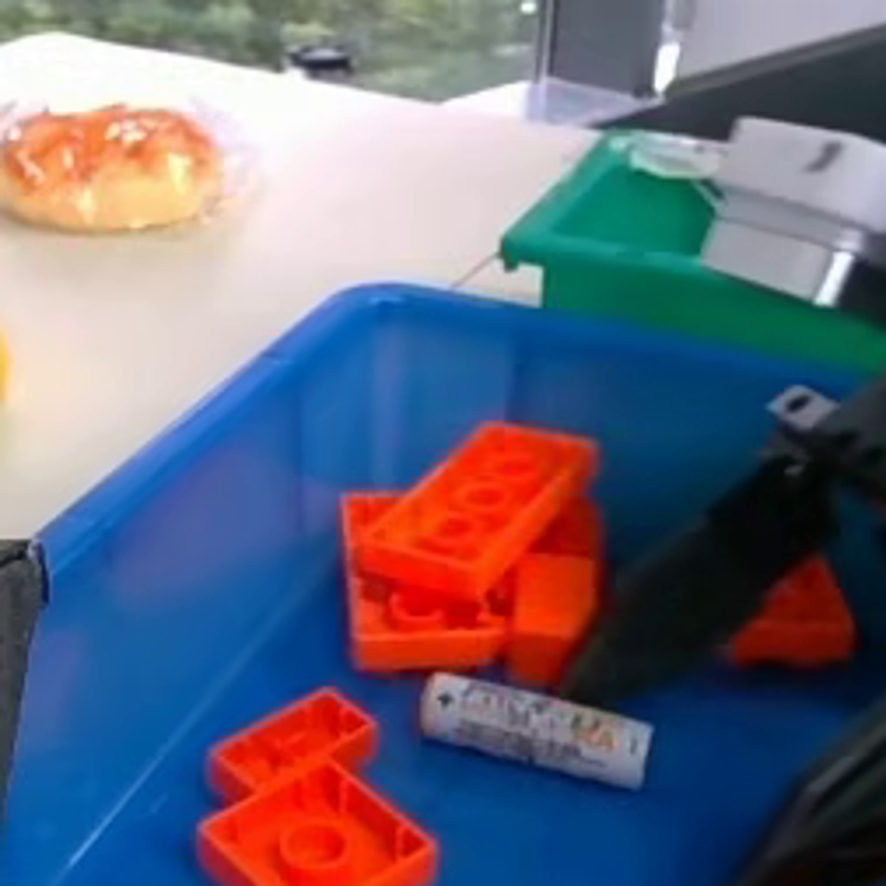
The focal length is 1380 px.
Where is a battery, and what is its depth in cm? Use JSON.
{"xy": [534, 730], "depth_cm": 27.9}
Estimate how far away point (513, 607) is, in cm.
30.6
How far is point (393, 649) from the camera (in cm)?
29.7
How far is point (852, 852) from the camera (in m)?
0.23
